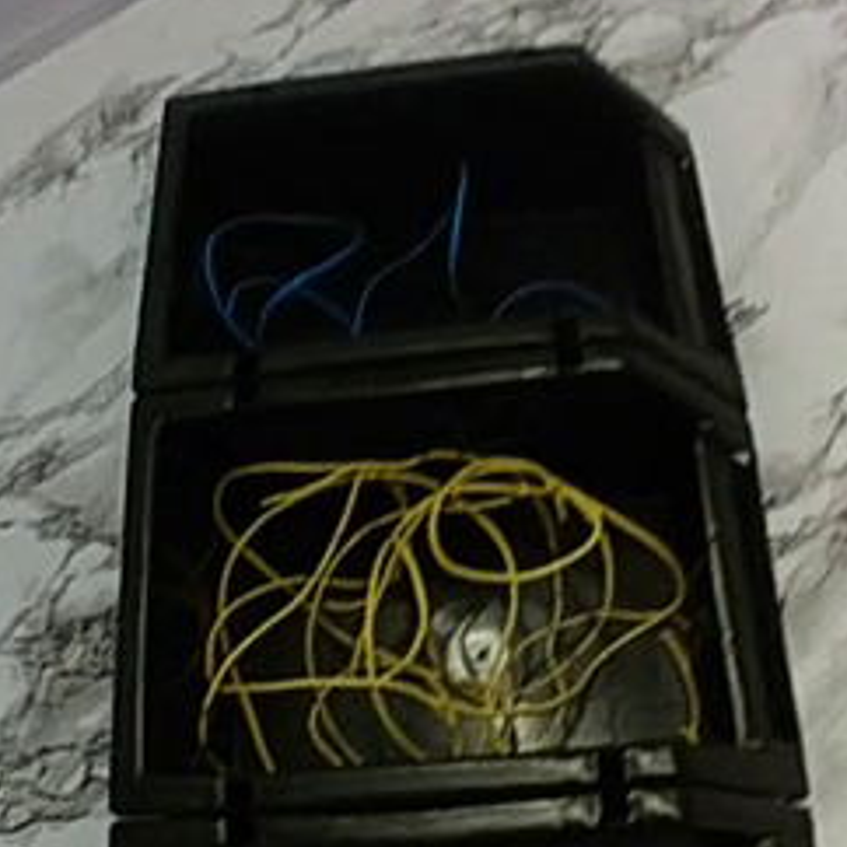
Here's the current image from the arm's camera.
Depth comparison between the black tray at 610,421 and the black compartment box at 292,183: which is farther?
the black compartment box
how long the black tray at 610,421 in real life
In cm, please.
about 18.2 centimeters
